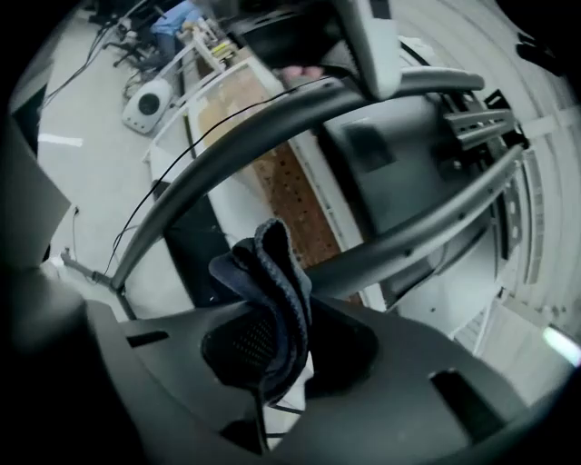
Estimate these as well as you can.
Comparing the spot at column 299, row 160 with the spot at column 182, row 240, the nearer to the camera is the spot at column 182, row 240.
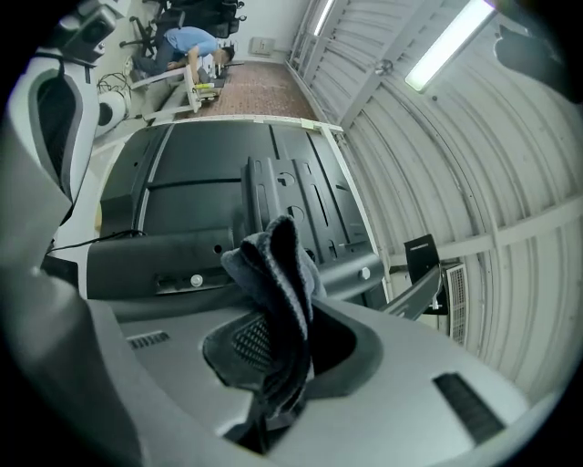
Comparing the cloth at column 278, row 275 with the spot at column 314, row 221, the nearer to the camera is the cloth at column 278, row 275.
